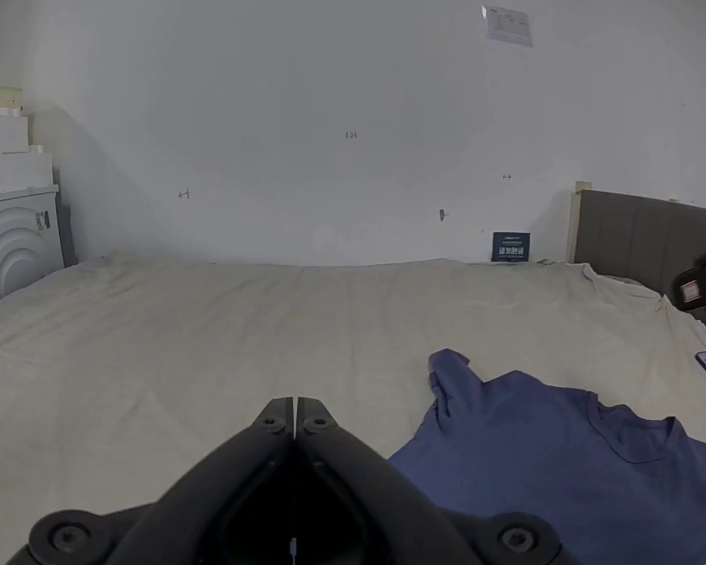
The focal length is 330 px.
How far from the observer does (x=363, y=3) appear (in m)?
0.931

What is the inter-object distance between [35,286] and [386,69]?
142.5cm

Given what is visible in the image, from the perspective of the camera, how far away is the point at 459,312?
0.749 meters

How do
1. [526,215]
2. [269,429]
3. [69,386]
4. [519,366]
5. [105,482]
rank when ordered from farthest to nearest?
[526,215]
[519,366]
[69,386]
[105,482]
[269,429]

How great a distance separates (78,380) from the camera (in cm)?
38.4

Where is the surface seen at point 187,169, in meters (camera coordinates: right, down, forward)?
(-0.618, -0.429, 1.083)

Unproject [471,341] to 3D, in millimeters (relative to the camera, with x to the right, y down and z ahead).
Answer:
(232, 115, 615)

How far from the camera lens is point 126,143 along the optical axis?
1.028m

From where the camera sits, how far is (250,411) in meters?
0.402

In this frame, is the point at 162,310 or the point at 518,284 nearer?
the point at 162,310

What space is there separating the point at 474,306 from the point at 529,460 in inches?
19.13

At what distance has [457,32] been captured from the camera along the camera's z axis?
981mm

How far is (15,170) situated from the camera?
72.6 centimetres

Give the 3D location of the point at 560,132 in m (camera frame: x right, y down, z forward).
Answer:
(0.883, -0.583, 1.108)

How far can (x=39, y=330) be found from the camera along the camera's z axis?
0.487 m

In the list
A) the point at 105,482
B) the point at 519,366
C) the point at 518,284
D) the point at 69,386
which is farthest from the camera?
the point at 518,284

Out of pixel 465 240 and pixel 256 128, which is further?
pixel 465 240

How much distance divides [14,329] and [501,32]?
1.838 meters

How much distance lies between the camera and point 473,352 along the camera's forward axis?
22.79 inches

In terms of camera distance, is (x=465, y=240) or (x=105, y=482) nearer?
(x=105, y=482)

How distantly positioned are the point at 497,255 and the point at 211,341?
3.605 feet

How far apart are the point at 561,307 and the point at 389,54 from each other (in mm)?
990

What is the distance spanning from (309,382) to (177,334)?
0.297m
